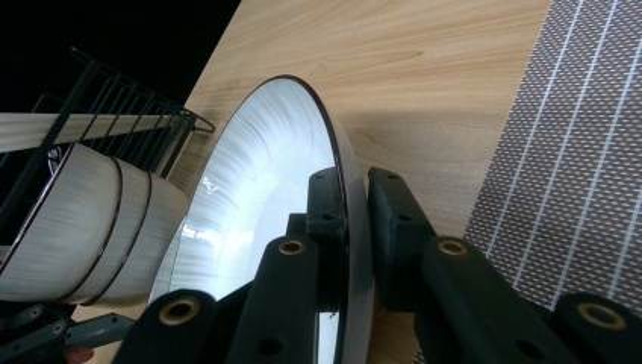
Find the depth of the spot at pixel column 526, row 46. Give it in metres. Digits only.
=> 0.160
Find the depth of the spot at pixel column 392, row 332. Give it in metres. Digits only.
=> 0.146
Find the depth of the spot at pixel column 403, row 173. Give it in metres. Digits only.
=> 0.178
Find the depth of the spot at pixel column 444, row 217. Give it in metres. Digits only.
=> 0.152
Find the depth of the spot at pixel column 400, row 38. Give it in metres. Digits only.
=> 0.227
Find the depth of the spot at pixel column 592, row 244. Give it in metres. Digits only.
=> 0.112
